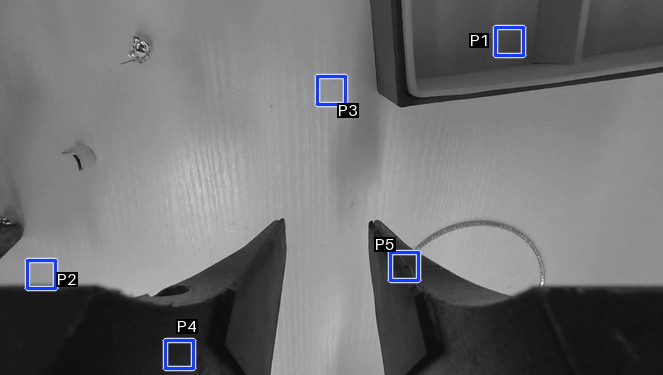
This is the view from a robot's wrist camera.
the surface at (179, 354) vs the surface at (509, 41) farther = The surface at (509, 41)
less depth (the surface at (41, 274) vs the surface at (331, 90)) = The surface at (331, 90)
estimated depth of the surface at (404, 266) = 9.2 cm
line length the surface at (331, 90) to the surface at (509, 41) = 9.6 cm
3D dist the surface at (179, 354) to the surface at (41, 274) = 25.0 cm
